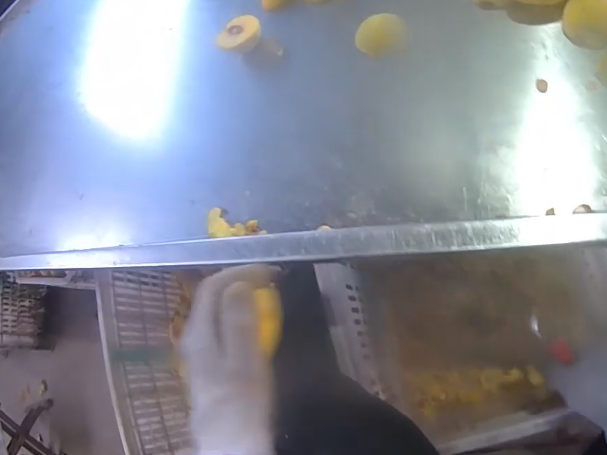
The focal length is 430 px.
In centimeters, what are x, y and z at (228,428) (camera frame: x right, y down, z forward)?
(-6.2, 14.4, 28.6)

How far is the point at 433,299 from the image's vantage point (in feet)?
2.241

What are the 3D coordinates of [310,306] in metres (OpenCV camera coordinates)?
(0.007, 0.100, 0.538)

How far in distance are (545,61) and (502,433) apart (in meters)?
0.425

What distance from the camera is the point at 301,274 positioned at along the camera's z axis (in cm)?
56.0

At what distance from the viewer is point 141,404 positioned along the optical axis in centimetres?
76.5

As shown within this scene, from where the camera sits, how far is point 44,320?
1.353 metres

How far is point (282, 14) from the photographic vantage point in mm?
552

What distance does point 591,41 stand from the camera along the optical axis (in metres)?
0.338

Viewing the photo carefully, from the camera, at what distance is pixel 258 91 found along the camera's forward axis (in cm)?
52.4

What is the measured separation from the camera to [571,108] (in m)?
0.343

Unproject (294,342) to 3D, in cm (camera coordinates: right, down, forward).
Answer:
(-1.5, 14.0, 51.2)

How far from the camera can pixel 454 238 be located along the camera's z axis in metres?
0.319
